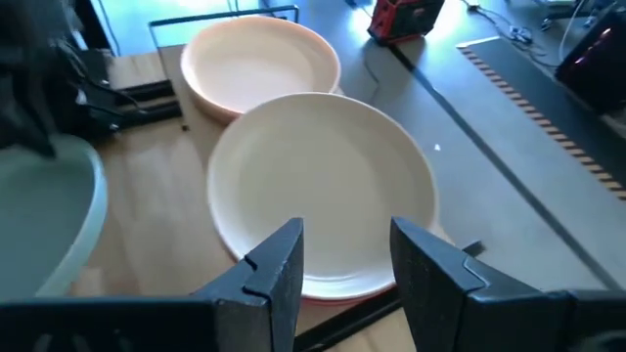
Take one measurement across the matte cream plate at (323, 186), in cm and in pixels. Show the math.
True size ≈ 19.4 cm
Opposite edges: (255, 108), (390, 285)
Size in the image = √((390 − 255)² + (285 − 108)²) = 223 px
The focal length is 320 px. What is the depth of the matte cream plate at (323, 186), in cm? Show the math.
Depth = focal length × true size ÷ size in the image = 320 × 19.4 ÷ 223 = 27.8 cm
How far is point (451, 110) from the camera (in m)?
2.014
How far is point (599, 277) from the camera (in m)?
1.492
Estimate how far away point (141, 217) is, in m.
0.438
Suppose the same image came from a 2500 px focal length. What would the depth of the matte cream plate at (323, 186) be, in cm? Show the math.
Depth = focal length × true size ÷ size in the image = 2500 × 19.4 ÷ 223 = 217.5 cm
